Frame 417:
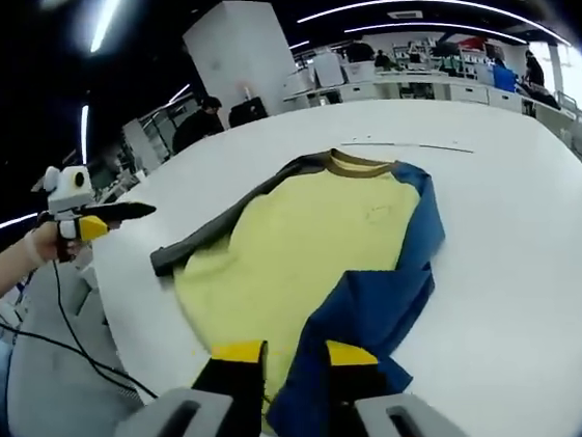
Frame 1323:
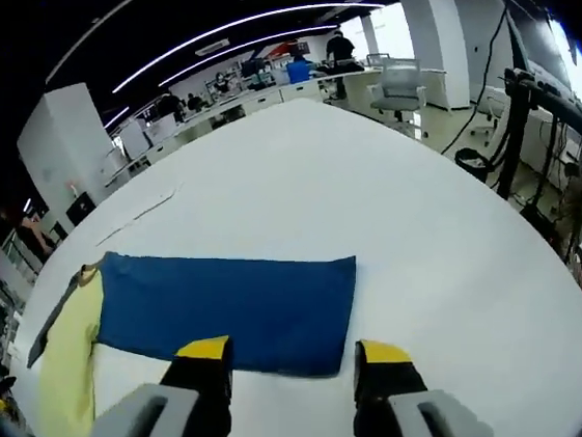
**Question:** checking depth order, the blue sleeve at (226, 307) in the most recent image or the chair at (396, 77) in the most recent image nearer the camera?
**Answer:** the blue sleeve

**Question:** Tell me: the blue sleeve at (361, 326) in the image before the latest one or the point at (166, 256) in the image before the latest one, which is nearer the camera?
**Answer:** the blue sleeve at (361, 326) in the image before the latest one

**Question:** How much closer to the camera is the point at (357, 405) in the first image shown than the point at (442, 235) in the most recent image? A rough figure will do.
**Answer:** 109 millimeters

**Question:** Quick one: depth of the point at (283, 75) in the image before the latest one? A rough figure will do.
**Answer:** 2552 millimeters

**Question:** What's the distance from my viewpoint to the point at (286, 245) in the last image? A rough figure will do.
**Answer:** 207 millimeters

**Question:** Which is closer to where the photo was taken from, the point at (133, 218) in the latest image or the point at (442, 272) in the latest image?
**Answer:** the point at (442, 272) in the latest image

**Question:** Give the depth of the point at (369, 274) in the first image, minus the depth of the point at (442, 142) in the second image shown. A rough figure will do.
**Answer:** -1644 millimeters

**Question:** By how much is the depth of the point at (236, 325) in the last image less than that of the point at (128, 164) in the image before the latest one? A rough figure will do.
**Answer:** 4166 millimeters

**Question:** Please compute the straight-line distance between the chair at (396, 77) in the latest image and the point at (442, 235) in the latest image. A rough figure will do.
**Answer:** 2512 millimeters

